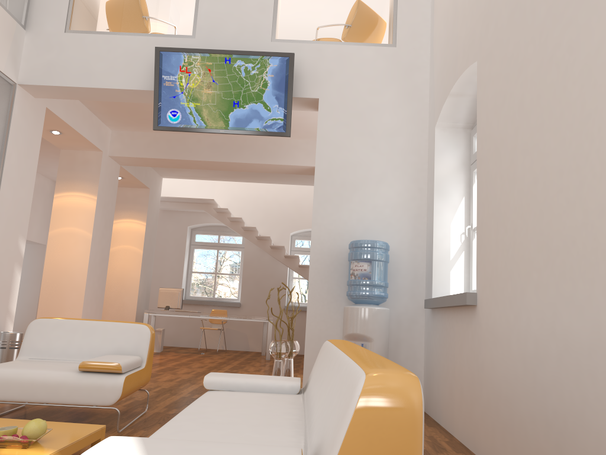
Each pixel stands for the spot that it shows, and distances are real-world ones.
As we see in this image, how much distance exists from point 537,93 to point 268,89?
3089 millimetres

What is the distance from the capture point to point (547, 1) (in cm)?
255

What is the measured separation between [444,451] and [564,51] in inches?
94.2

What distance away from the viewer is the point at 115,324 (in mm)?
3936

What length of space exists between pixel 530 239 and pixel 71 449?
2.38m

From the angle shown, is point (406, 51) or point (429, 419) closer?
point (429, 419)

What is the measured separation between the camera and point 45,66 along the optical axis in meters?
5.50

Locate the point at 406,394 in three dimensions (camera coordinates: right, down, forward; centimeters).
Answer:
(24, 39, 122)

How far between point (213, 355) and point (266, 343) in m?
1.14

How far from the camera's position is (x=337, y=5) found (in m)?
5.57

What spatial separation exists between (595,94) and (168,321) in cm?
1047

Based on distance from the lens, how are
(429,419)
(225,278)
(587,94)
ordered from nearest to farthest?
(587,94) → (429,419) → (225,278)

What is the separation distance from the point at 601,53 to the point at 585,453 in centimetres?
152

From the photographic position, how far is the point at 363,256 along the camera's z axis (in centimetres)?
466

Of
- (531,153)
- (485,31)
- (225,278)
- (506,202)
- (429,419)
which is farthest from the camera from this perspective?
(225,278)

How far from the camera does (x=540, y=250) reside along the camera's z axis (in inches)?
97.3

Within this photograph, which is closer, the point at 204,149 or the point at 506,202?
the point at 506,202

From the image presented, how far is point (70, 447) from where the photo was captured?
2.36m

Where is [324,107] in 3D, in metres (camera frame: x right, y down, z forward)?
(0.21, -1.22, 5.36)

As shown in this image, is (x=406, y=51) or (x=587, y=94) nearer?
(x=587, y=94)

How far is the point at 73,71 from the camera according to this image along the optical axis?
18.0 ft

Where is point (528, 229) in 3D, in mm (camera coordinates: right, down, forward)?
(1127, 10, 2626)

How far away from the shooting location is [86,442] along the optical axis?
253cm
